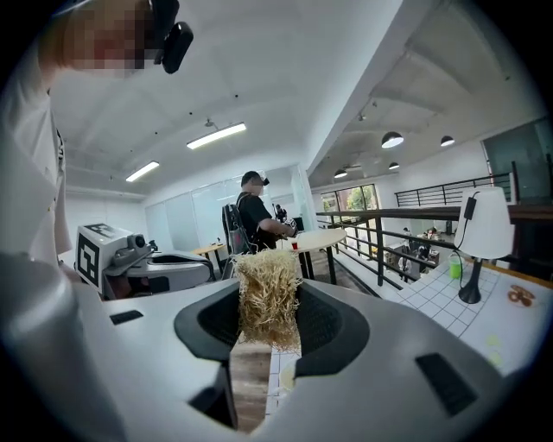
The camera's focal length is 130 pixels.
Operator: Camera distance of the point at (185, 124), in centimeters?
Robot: The point at (185, 124) sits about 230.5 centimeters away.
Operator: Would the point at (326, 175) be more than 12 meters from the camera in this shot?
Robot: No
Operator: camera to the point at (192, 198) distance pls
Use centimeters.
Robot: I'd say 342.8 centimeters.
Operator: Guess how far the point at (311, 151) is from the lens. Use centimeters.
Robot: Somewhere near 261.6 centimeters.
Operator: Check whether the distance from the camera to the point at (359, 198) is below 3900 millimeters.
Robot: No
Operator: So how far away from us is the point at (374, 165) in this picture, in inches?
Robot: Roughly 181.9 inches from the viewpoint.
